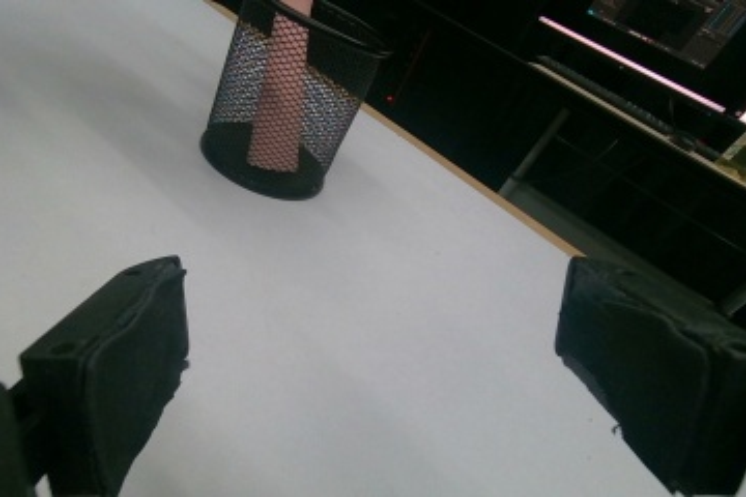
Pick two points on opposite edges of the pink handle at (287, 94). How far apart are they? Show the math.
True span: about 2.2 cm
Edges: (263, 90), (303, 97)
Span in the image = sqrt((303 - 263)^2 + (97 - 90)^2) = 41 px
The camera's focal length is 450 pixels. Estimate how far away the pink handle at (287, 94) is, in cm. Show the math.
Depth = focal length * true span / span in the image = 450 * 2.2 / 41 = 24.1 cm
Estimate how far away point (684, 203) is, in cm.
143.9
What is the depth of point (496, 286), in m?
0.299
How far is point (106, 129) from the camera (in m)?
0.248
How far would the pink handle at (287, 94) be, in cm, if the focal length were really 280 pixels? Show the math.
Depth = focal length * true span / span in the image = 280 * 2.2 / 41 = 15.0 cm
